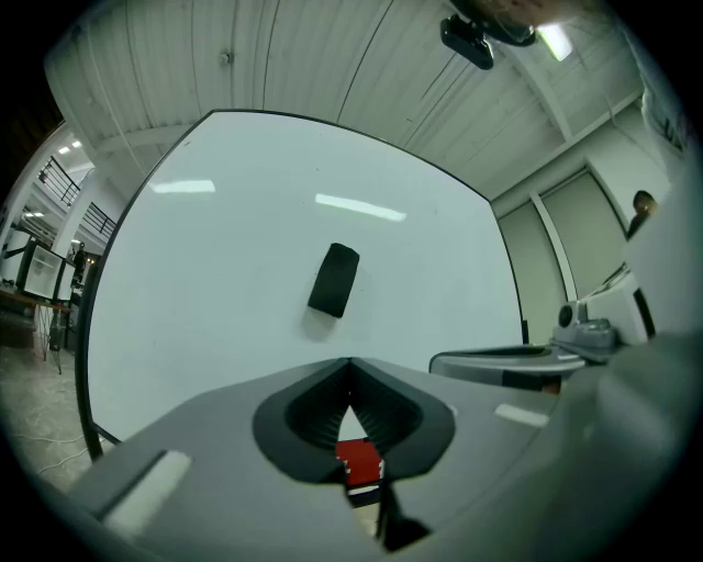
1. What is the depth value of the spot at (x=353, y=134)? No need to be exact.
about 36 cm
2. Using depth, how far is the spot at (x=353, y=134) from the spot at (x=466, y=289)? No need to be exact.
about 49 cm
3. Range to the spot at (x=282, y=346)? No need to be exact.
about 19 cm
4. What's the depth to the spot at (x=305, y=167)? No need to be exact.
about 28 cm
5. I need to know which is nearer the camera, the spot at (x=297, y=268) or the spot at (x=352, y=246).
the spot at (x=297, y=268)
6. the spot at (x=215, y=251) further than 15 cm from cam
yes
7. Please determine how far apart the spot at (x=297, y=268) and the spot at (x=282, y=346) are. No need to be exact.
about 11 cm
